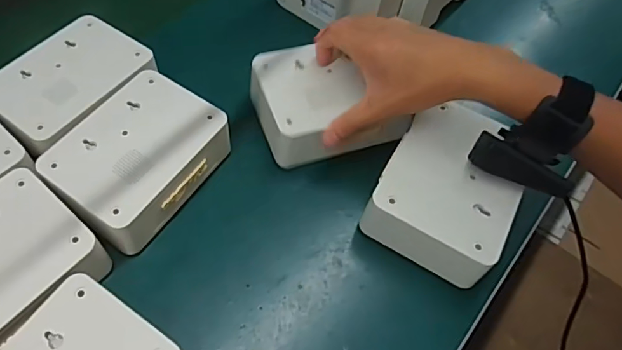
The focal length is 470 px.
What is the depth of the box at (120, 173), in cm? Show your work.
Edges: (78, 216), (198, 96)
Physical span ≈ 15.4 cm
Apparent span = √((198 - 78)² + (216 - 96)²) = 170 px
Depth = focal length · physical span / apparent span = 470 · 15.4 / 170 = 42.6 cm
